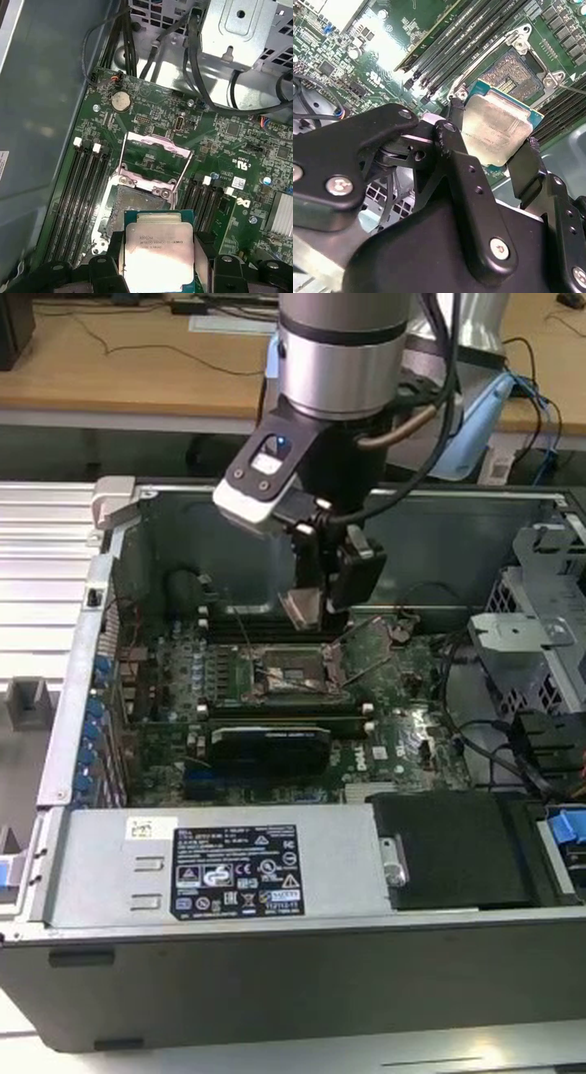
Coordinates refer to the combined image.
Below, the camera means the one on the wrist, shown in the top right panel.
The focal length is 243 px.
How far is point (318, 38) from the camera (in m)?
0.216
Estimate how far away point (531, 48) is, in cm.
21.7
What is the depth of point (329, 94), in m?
0.245
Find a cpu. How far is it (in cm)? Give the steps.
Pixel: (494, 131)
Edge pixels: (463, 110), (521, 145)
Apparent size = sqrt((521 - 463)^2 + (145 - 110)^2) = 68 px
Real size: about 4.2 cm
Depth = focal length * real size / apparent size = 243 * 4.2 / 68 = 15.0 cm
